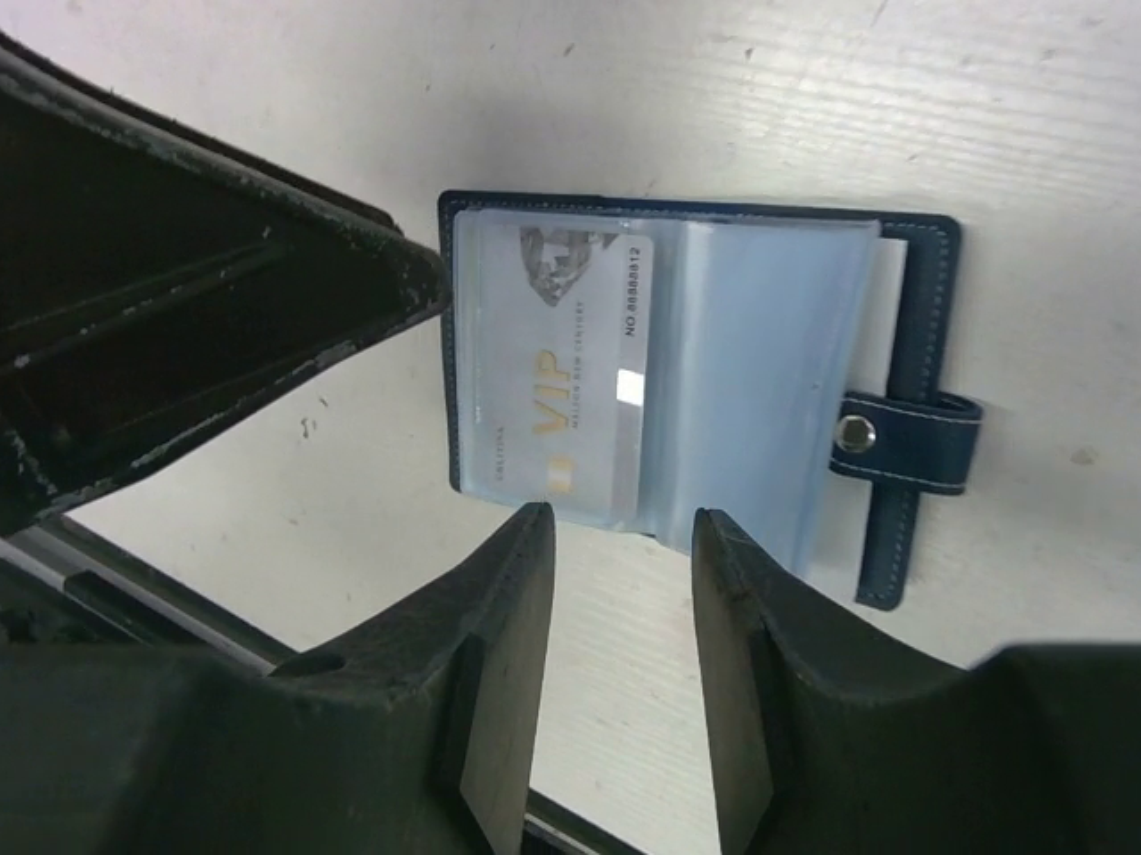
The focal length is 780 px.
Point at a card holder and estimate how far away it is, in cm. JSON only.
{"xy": [660, 321], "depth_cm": 21.7}
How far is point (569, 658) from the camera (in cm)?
27.9
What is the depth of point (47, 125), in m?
0.11
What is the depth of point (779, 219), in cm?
20.8
